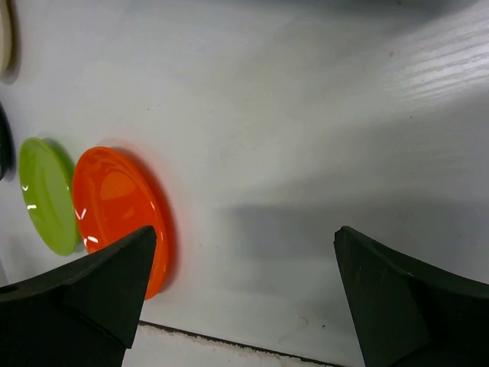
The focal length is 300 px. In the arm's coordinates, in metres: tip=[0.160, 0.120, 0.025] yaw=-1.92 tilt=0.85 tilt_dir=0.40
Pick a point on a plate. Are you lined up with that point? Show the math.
Plate: pixel (44, 166)
Where the gripper would land if it went straight down: (288, 207)
Gap right in the picture ≈ -0.342 m
Gap up in the picture ≈ -0.013 m (as if seen from straight overhead; perspective puts the point's pixel above the landing spot)
Picture right, in the arm's axes = (cos(yaw), sin(yaw)) = (cos(-1.92), sin(-1.92)) = (-0.342, -0.940)
Picture up, in the arm's axes = (-sin(yaw), cos(yaw)) = (0.940, -0.342)
Move = gap right * picture right + gap up * picture up = -0.342 * (-0.342, -0.940) + (-0.013) * (0.940, -0.342) = (0.105, 0.326) m
New position = tip + move = (0.160, 0.120) + (0.105, 0.326) = (0.265, 0.446) m
Length of the move = sqrt(0.105^2 + 0.326^2) = 0.342 m
Lined up (within 0.02 m)? 0.342 >= 0.02, so no
